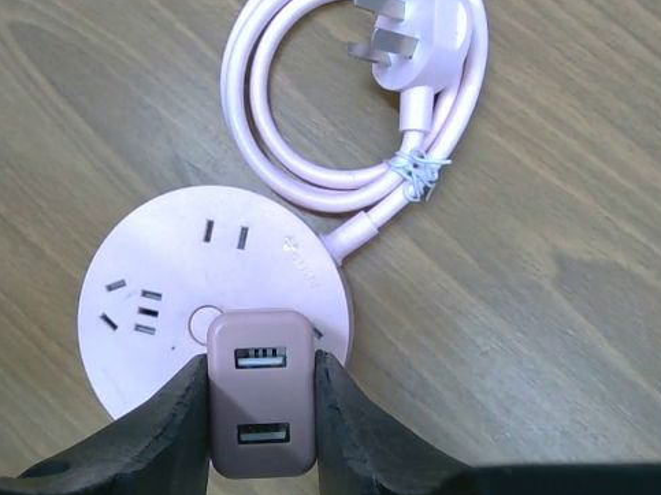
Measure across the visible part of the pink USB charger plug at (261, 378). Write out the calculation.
Physical size ≈ 4.0 cm
Endpoints: (261, 311), (261, 477)
Apparent size = 477 − 311 = 166 px
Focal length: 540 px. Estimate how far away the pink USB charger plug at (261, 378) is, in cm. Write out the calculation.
Distance = focal length × physical size ÷ apparent size = 540 × 4.0 ÷ 166 = 13.0 cm
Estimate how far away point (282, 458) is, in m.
0.129
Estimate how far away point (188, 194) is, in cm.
19.4
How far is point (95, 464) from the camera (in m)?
0.078
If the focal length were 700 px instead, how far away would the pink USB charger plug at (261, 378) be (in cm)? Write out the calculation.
Distance = focal length × physical size ÷ apparent size = 700 × 4.0 ÷ 166 = 16.9 cm
